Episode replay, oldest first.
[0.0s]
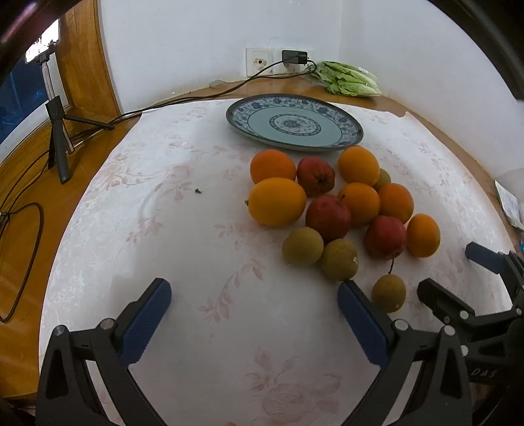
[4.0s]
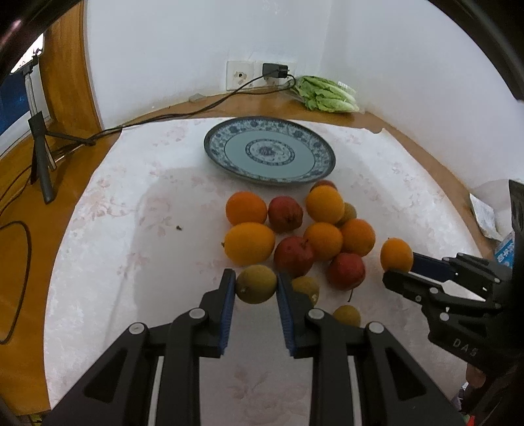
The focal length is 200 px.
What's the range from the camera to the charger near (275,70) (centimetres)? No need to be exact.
41 cm
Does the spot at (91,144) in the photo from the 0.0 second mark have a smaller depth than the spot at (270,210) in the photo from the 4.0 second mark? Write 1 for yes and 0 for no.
0
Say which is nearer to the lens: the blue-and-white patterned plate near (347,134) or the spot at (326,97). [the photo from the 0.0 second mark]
the blue-and-white patterned plate near (347,134)
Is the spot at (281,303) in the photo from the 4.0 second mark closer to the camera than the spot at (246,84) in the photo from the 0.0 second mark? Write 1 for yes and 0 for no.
1
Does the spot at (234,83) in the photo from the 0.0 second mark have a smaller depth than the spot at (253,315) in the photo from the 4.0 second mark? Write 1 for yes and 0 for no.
0
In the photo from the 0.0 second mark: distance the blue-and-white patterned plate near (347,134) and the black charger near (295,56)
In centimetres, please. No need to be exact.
35 cm
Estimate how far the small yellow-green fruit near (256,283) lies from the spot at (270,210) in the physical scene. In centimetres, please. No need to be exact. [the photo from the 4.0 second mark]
8 cm
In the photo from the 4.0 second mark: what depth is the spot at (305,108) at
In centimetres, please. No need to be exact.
43 cm
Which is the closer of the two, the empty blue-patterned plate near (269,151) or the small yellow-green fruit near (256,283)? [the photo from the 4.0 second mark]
the small yellow-green fruit
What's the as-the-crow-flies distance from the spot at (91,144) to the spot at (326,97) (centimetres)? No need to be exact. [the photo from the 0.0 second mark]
49 cm
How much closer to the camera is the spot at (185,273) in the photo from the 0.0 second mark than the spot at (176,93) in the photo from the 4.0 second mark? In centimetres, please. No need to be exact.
26 cm
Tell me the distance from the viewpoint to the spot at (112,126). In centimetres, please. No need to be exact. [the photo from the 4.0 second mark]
32 cm
